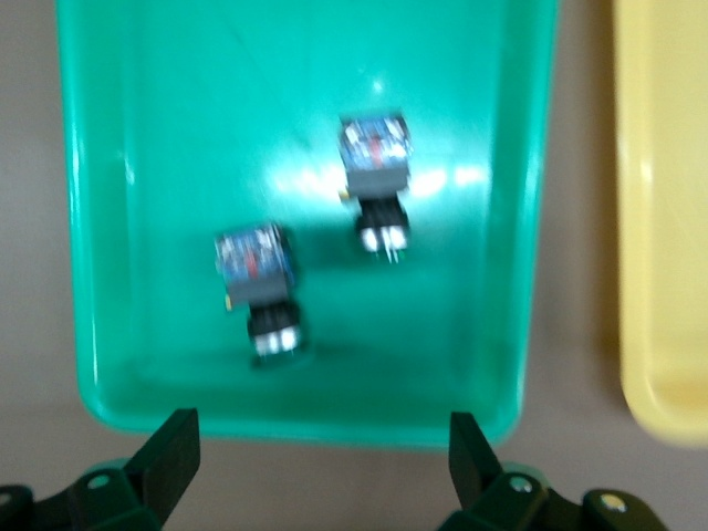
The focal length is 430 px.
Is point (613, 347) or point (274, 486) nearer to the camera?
point (613, 347)

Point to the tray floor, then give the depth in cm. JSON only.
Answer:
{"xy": [166, 133], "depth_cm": 24.7}

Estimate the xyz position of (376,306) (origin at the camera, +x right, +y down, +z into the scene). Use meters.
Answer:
(0.012, 0.024, 0.257)

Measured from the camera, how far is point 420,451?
0.884ft

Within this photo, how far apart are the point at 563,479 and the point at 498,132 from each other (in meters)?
0.219

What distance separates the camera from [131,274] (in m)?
0.259

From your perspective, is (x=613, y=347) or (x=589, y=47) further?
(x=613, y=347)

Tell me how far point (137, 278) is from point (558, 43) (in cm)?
27.8

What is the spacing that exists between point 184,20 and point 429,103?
14.5 centimetres

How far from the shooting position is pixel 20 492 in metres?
0.101

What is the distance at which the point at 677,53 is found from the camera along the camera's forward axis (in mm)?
232

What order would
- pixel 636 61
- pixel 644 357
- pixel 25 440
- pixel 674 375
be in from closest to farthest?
pixel 636 61 → pixel 644 357 → pixel 674 375 → pixel 25 440

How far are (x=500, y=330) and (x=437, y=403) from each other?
5.8 cm

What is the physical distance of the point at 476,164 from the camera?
24.4 centimetres

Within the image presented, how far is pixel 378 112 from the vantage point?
0.242 m

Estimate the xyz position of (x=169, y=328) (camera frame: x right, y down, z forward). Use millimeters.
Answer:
(-116, 37, 263)

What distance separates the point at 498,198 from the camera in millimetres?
240

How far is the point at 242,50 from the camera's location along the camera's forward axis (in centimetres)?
23.9
